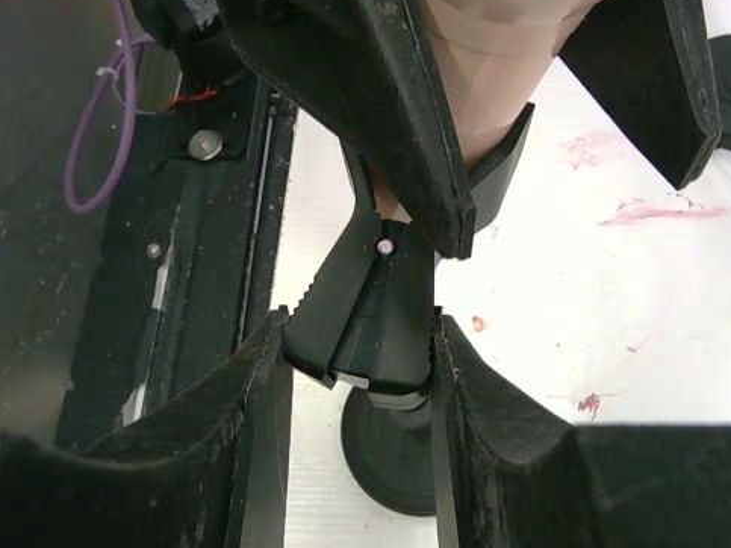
deeper of the surface at column 103, row 367 and the surface at column 477, row 417: the surface at column 103, row 367
deeper of the surface at column 342, row 11 and the surface at column 347, row 314: the surface at column 347, row 314
camera range to the surface at column 96, row 188: 52.0 cm
sensor-to-surface at column 115, row 135 distance: 53.7 cm
estimated depth of the surface at column 189, row 238: 48.9 cm
